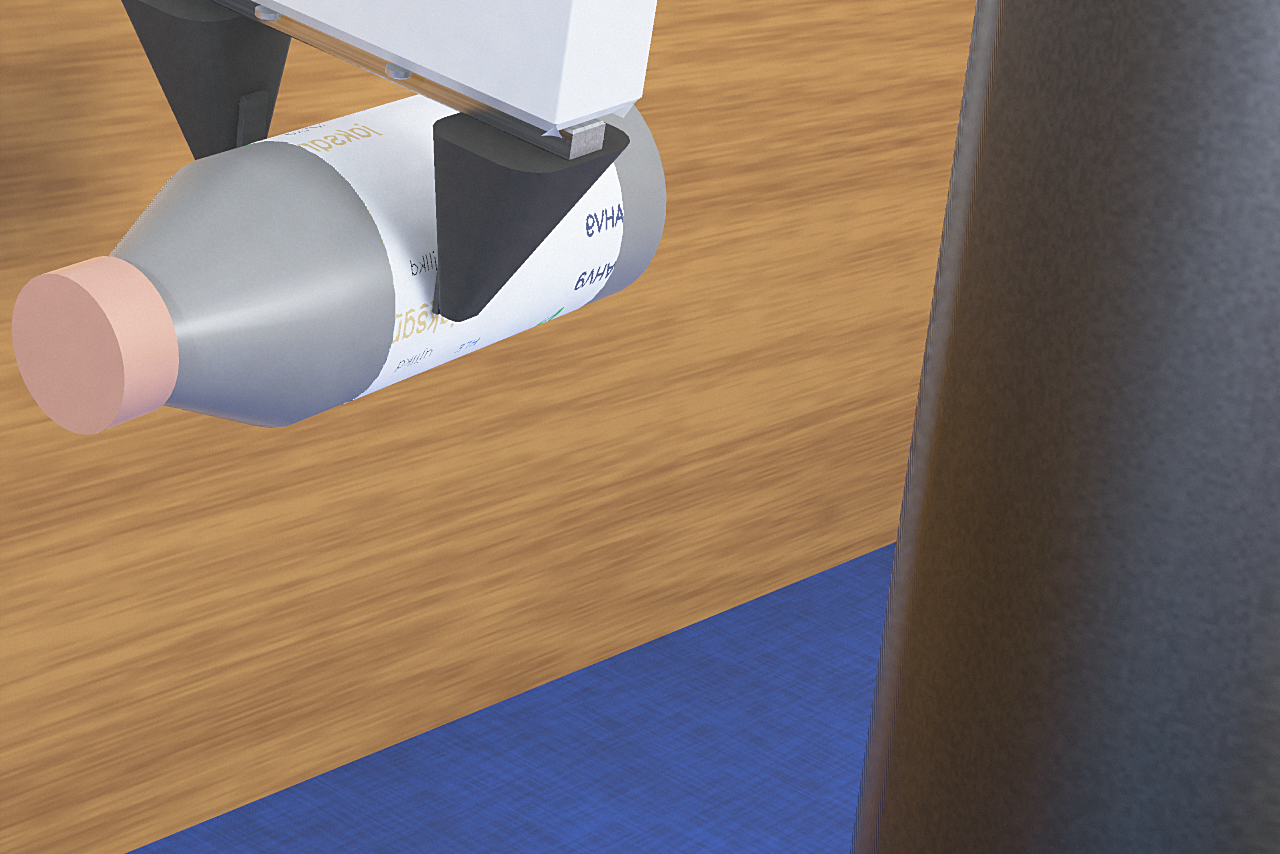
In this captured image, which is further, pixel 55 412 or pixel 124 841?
pixel 124 841

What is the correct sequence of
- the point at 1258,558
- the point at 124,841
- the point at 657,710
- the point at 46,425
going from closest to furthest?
the point at 1258,558 < the point at 46,425 < the point at 124,841 < the point at 657,710

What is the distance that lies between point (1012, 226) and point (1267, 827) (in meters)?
0.050

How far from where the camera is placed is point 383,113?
21.20 inches

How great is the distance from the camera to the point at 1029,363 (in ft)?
0.694

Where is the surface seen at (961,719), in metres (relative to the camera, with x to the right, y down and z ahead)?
(0.026, 0.024, 0.220)

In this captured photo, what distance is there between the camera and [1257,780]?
0.201m

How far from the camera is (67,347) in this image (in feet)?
1.591

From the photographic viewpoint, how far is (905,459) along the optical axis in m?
1.097

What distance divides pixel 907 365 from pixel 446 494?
0.913ft

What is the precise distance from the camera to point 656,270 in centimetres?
90.3

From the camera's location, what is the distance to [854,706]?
962mm

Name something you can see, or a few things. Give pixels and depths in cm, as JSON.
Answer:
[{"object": "bottle", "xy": [307, 278], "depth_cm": 49.8}]

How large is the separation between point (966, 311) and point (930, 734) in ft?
0.115

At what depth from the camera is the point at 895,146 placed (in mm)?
1002

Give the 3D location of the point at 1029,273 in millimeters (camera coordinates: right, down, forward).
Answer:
(30, -12, 212)

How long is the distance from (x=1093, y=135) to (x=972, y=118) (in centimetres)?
2.3

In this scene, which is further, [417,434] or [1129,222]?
[417,434]
